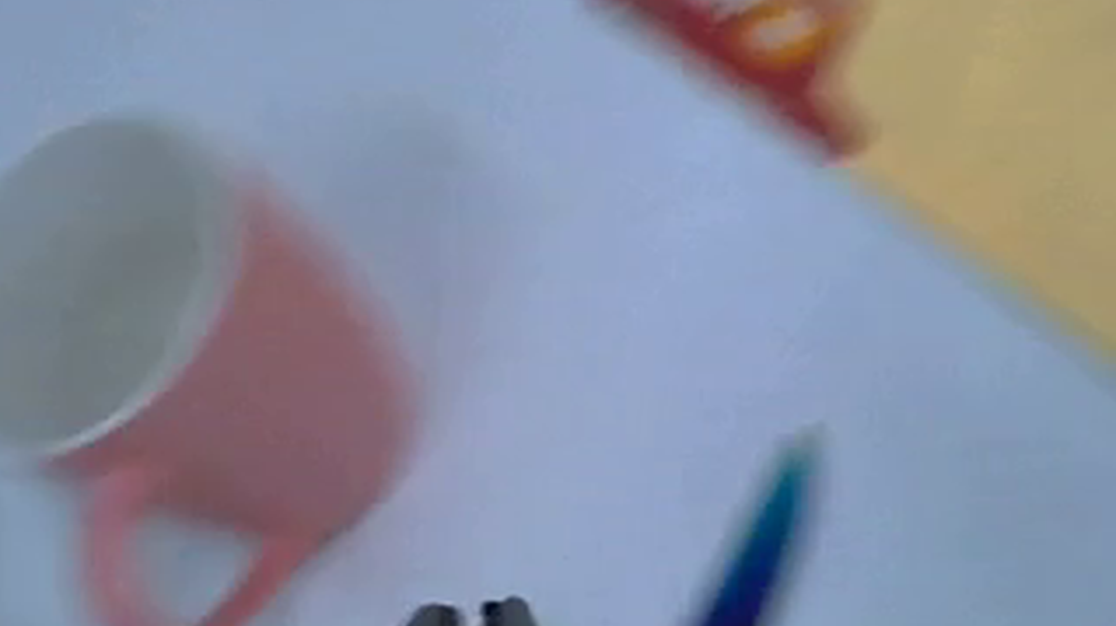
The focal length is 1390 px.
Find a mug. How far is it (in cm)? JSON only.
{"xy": [278, 421], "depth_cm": 30.3}
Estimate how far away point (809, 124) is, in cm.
34.3
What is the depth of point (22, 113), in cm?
47.2
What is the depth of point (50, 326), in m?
0.324
